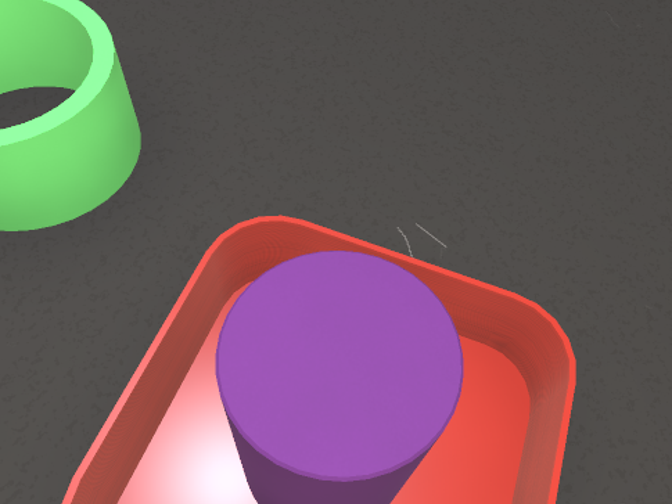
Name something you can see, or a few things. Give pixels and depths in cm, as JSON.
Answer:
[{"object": "cylinder", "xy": [336, 387], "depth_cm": 13.2}]

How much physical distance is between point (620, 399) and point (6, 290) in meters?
0.243

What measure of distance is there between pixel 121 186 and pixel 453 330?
184mm

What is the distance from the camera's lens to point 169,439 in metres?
0.210

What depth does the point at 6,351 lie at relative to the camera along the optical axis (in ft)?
0.746

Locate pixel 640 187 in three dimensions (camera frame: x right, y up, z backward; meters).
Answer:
(0.150, 0.031, -0.290)

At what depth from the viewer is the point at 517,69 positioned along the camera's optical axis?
13.02 inches

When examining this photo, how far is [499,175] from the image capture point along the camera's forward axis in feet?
0.947

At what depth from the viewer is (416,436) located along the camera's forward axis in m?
0.126

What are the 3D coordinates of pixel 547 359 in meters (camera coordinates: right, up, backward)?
(0.075, -0.038, -0.208)

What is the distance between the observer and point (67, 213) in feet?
0.841

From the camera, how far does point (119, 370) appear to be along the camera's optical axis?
0.226 meters

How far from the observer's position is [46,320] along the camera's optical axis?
235mm
